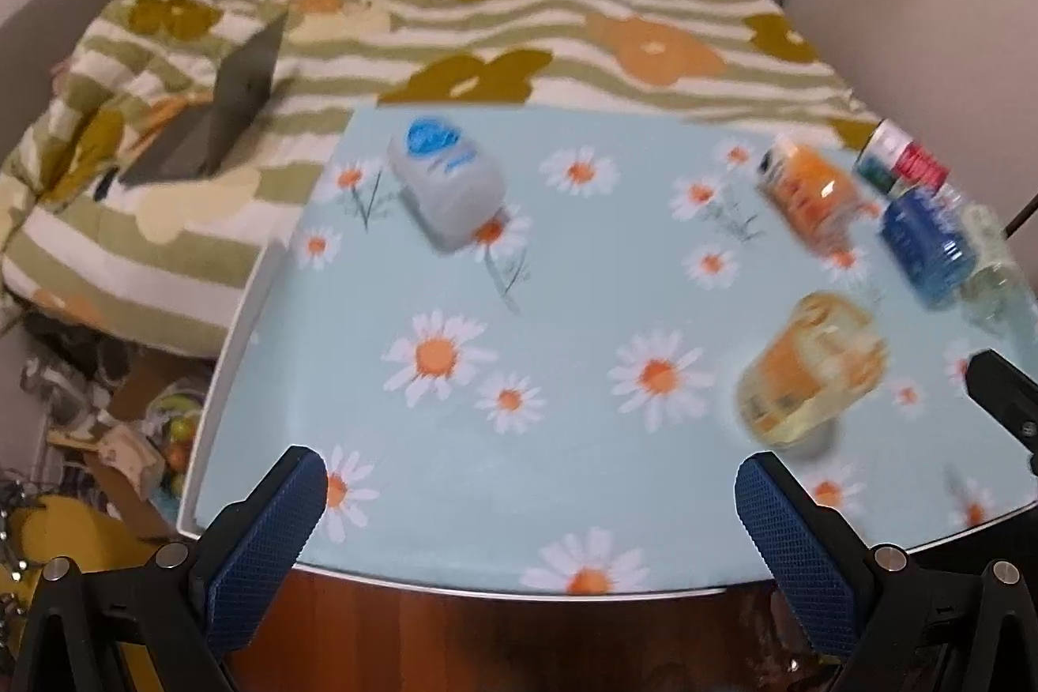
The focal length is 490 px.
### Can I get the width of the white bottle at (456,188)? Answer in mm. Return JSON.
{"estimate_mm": 59}

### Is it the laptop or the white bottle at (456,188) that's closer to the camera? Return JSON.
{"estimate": "white bottle"}

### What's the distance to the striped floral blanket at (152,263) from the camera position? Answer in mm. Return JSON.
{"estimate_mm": 597}

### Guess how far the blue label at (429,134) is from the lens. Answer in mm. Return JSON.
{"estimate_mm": 309}

